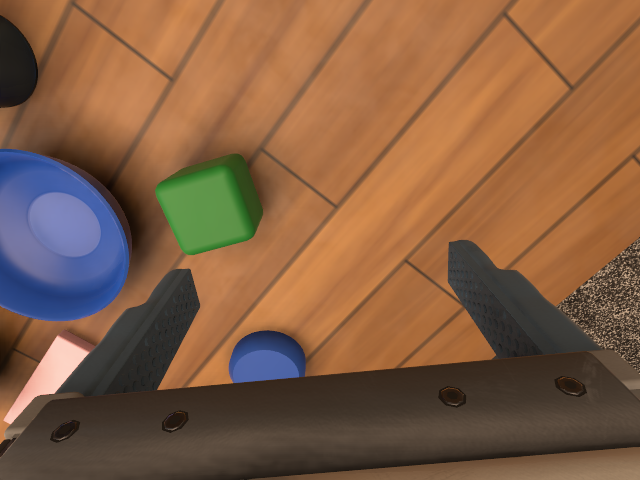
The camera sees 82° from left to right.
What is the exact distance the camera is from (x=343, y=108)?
0.29 metres

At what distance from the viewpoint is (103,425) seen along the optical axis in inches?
2.71

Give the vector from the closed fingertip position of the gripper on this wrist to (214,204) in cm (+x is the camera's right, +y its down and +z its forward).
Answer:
(-7.3, -4.0, 9.2)

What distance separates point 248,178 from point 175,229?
0.07 metres

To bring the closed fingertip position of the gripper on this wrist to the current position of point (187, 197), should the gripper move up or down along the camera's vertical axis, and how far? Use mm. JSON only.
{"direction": "up", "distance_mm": 44}

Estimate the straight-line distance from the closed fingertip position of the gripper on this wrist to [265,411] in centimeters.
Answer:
9.7

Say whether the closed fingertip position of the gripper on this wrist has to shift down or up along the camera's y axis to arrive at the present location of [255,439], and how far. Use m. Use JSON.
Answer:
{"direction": "down", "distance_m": 0.018}

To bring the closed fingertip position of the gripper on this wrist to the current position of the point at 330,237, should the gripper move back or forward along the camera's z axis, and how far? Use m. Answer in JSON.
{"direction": "forward", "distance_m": 0.165}

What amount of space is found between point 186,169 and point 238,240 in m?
0.07

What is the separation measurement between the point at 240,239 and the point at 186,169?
0.227 feet

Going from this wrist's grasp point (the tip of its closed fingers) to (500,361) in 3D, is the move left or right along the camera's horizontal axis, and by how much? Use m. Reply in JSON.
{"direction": "right", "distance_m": 0.035}

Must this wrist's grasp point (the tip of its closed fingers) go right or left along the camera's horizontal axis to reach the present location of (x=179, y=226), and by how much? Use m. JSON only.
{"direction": "left", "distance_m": 0.099}

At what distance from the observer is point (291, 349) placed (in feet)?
1.17

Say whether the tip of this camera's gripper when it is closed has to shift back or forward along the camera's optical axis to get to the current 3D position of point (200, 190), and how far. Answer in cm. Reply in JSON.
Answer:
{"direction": "forward", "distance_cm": 8.8}

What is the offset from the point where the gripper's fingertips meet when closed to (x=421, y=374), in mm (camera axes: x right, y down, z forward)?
(20, 11, -91)

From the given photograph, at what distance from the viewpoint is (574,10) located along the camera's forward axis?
0.26m

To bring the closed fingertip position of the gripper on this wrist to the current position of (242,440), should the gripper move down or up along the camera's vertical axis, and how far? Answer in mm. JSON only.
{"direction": "down", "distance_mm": 19}

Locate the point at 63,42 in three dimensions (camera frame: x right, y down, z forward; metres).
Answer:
(-0.185, -0.142, 0.267)

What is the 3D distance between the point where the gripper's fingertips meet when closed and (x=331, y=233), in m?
0.17

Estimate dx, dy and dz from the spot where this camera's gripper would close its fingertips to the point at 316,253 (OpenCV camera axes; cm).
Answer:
(-0.3, -0.3, 17.1)
